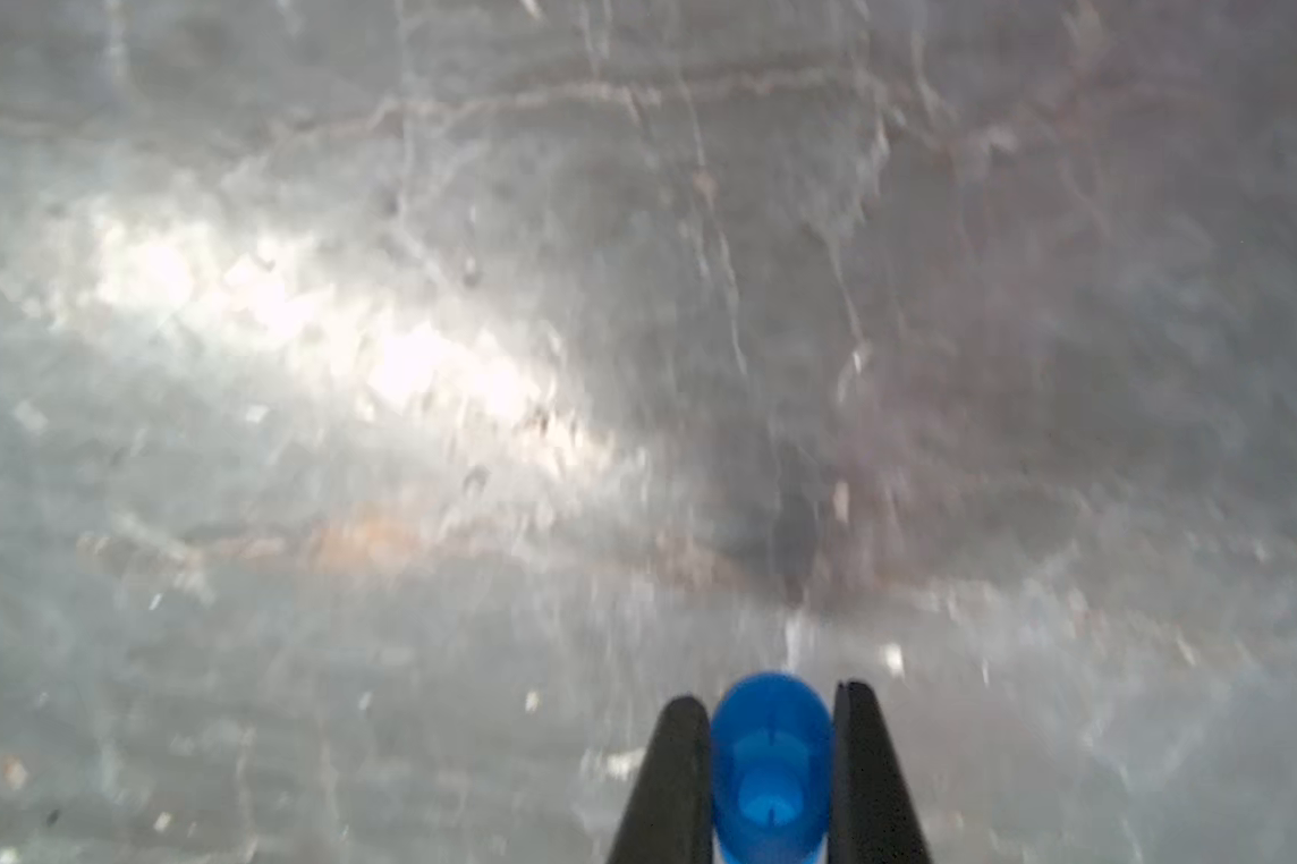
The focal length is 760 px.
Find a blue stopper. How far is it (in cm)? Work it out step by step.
Location: (769, 718)
Edges: (712, 782), (829, 782)
Size in the image = 829 - 712 = 117 px
Actual size ≈ 1.3 cm
Distance from the camera = focal length * actual size / size in the image = 760 * 1.3 / 117 = 8.4 cm
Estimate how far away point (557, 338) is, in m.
0.093
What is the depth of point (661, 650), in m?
0.116
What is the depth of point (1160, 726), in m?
0.125
